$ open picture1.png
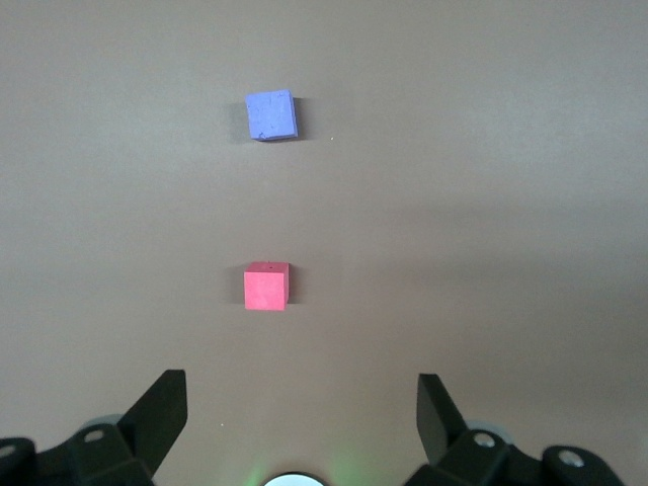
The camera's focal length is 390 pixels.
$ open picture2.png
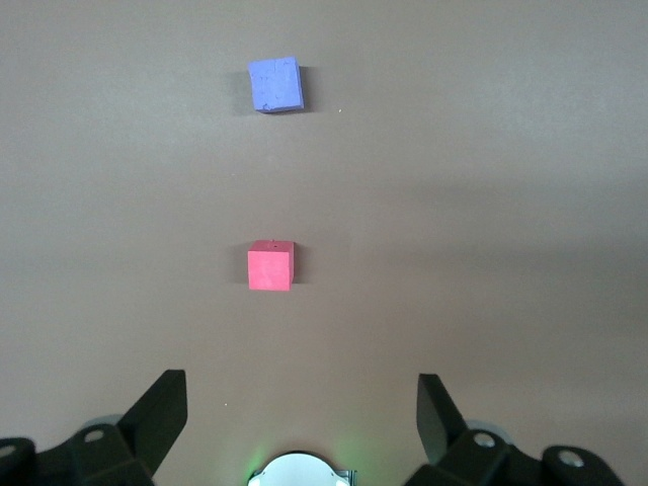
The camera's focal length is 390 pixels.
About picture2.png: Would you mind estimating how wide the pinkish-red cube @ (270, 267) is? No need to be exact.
67 mm

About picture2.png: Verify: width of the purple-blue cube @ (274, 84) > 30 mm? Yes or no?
yes

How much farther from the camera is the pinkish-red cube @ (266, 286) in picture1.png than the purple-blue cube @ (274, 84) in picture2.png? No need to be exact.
84 mm

